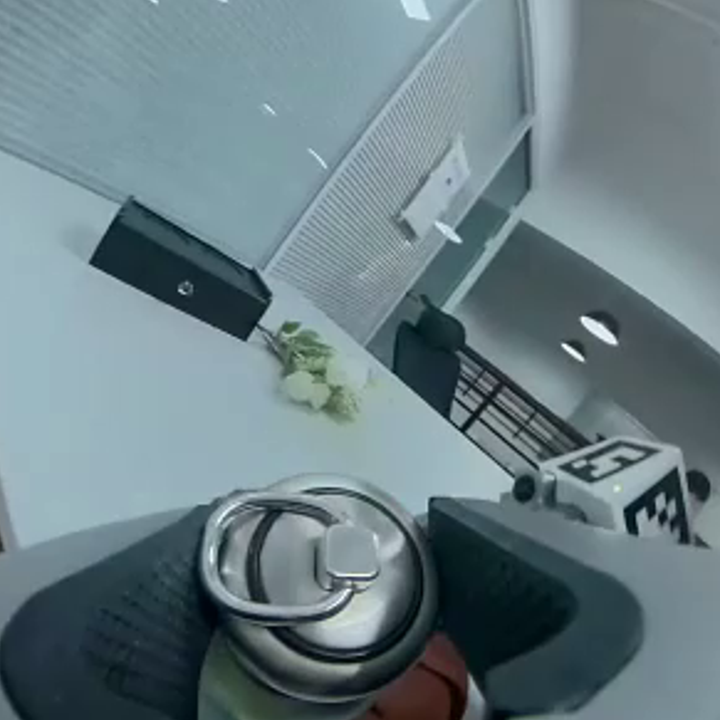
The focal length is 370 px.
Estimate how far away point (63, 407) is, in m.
0.22
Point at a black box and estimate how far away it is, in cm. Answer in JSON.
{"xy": [142, 248], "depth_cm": 43.6}
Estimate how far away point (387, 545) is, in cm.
8.0
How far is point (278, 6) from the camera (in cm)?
72.0
